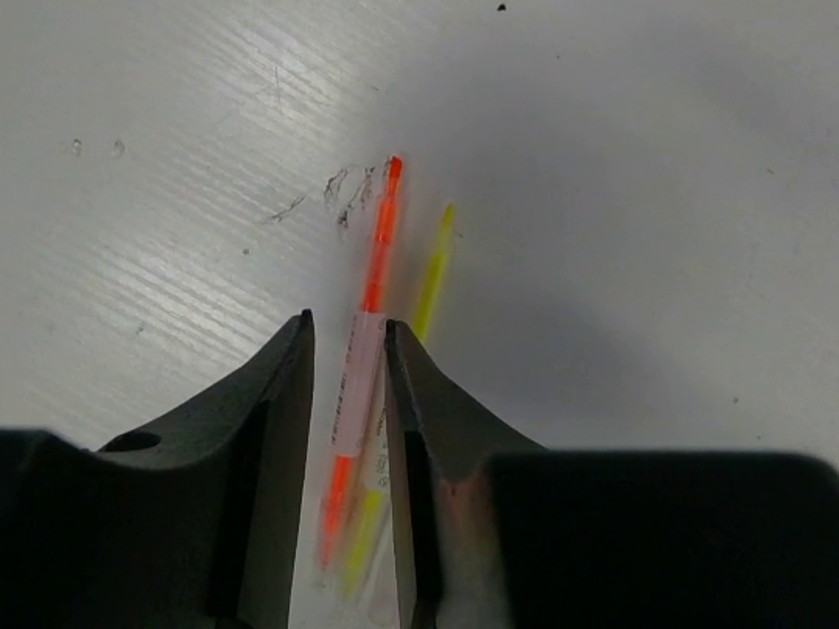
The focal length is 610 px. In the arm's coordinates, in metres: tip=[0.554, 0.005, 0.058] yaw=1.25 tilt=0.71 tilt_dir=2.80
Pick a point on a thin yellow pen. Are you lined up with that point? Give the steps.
Thin yellow pen: pixel (435, 273)
Spot straight below the gripper: (354, 293)
Gap right in the image ≈ 0.025 m
Gap up in the image ≈ 0.006 m
Image right, in the arm's axes = (cos(yaw), sin(yaw)) = (cos(1.25), sin(1.25)) = (0.315, 0.949)
Image up, in the arm's axes = (-sin(yaw), cos(yaw)) = (-0.949, 0.315)
Move = gap right · image right + gap up · image up = 0.025 · (0.315, 0.949) + 0.006 · (-0.949, 0.315) = (0.002, 0.026) m
New position = tip + move = (0.554, 0.005) + (0.002, 0.026) = (0.556, 0.031) m
Length of the move = √(0.002² + 0.026²) = 0.026 m
Lined up (within 0.02 m)? 0.026 ≥ 0.02, so no
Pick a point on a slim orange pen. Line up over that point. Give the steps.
Slim orange pen: pixel (380, 248)
Spot straight below the gripper: (354, 293)
Gap right in the image ≈ 0.009 m
Gap up in the image ≈ 0.015 m
Image right, in the arm's axes = (cos(yaw), sin(yaw)) = (cos(1.25), sin(1.25)) = (0.315, 0.949)
Image up, in the arm's axes = (-sin(yaw), cos(yaw)) = (-0.949, 0.315)
Move = gap right · image right + gap up · image up = 0.009 · (0.315, 0.949) + 0.015 · (-0.949, 0.315) = (-0.011, 0.013) m
New position = tip + move = (0.554, 0.005) + (-0.011, 0.013) = (0.543, 0.018) m
Length of the move = √((-0.011)² + 0.013²) = 0.017 m
Already lined up (within 0.02 m)? 0.017 < 0.02, so yes
